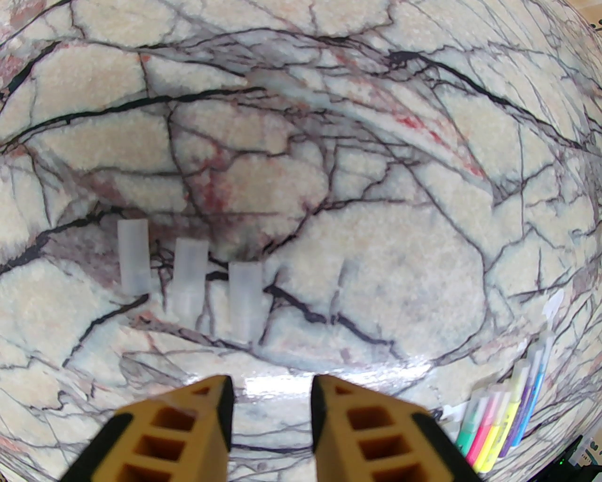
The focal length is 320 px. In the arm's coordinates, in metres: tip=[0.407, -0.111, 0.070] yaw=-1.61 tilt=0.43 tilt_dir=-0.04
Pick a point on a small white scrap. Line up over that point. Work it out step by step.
Small white scrap: at (132, 231)
Going straight down, the gripper lands at: (256, 318)
Gap right in the picture ≈ -0.057 m
Gap up in the picture ≈ 0.043 m
Picture right, in the arm's axes = (cos(yaw), sin(yaw)) = (cos(-1.61), sin(-1.61)) = (-0.039, -0.999)
Picture up, in the arm's axes = (-sin(yaw), cos(yaw)) = (0.999, -0.039)
Move = gap right * picture right + gap up * picture up = -0.057 * (-0.039, -0.999) + 0.043 * (0.999, -0.039) = (0.045, 0.055) m
New position = tip + move = (0.407, -0.111) + (0.045, 0.055) = (0.452, -0.056) m
Distance to move = sqrt(0.045^2 + 0.055^2) = 0.071 m
Lined up to begin with (within 0.02 m)? 0.071 >= 0.02, so no
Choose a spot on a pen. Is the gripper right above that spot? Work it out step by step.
Pen: at (517, 375)
Going straight down, the gripper lands at: (256, 318)
Gap right in the picture ≈ 0.201 m
Gap up in the picture ≈ -0.069 m
Picture right, in the arm's axes = (cos(yaw), sin(yaw)) = (cos(-1.61), sin(-1.61)) = (-0.039, -0.999)
Picture up, in the arm's axes = (-sin(yaw), cos(yaw)) = (0.999, -0.039)
Move = gap right * picture right + gap up * picture up = 0.201 * (-0.039, -0.999) + (-0.069) * (0.999, -0.039) = (-0.077, -0.198) m
New position = tip + move = (0.407, -0.111) + (-0.077, -0.198) = (0.330, -0.309) m
Distance to move = sqrt((-0.077)^2 + (-0.198)^2) = 0.212 m
Lined up (within 0.02 m)? 0.212 >= 0.02, so no
